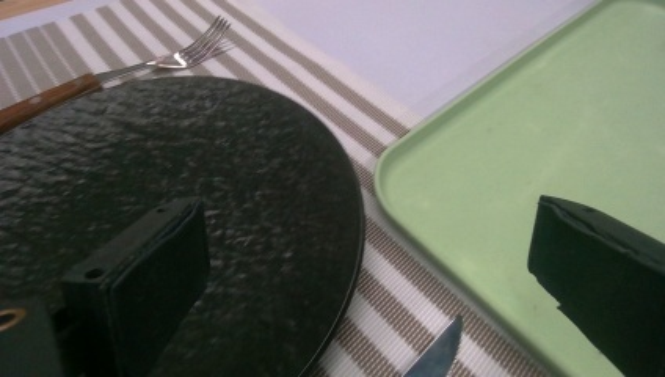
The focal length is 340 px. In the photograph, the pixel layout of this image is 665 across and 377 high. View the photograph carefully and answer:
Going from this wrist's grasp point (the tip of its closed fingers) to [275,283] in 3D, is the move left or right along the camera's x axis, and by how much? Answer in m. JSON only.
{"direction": "left", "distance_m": 0.035}

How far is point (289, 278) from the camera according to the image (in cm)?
15.2

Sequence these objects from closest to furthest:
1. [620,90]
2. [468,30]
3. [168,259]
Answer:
[168,259]
[620,90]
[468,30]

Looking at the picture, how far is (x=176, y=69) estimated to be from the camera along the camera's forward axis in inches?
10.30

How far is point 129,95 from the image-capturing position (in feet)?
0.688

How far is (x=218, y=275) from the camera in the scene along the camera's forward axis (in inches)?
6.21

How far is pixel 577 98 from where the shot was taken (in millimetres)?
247

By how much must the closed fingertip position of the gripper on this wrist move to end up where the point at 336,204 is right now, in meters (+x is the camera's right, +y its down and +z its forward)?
(-0.008, 0.001, 0.055)

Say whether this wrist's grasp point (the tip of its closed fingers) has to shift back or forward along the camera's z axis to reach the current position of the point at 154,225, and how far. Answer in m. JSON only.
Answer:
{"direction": "back", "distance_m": 0.040}

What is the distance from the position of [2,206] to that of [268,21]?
0.237m

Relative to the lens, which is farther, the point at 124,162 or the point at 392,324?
the point at 124,162

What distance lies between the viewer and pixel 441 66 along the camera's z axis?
272mm

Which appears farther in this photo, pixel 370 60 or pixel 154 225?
pixel 370 60

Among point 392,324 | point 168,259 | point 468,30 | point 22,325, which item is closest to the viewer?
point 22,325

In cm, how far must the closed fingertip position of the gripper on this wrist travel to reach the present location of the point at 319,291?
5.0

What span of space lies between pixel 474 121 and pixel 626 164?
95mm

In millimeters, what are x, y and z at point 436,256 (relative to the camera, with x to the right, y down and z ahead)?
(51, 34, 168)

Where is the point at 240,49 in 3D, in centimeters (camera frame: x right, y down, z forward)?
(-7.6, -11.5, 28.0)

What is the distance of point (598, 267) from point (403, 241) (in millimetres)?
113

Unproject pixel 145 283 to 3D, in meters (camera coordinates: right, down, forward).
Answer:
(-0.036, 0.018, 0.064)

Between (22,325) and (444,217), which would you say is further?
(444,217)

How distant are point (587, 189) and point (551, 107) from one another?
0.233ft

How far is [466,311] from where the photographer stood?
0.159 metres

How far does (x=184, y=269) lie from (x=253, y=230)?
0.095 metres

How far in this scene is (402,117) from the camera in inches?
9.30

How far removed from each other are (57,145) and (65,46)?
14.6 cm

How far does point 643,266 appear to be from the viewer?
0.061 metres
